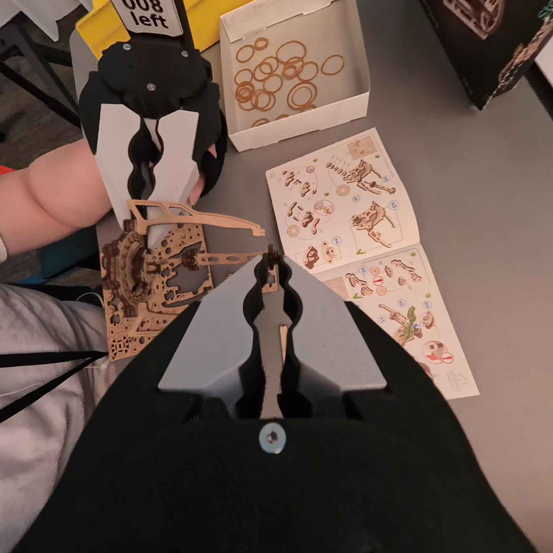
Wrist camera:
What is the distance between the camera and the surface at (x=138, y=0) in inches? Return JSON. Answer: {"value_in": 5.8}
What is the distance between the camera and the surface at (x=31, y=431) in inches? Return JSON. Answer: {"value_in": 10.8}
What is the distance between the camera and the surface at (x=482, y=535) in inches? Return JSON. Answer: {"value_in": 1.5}
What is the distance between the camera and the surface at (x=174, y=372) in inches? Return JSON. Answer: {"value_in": 2.7}
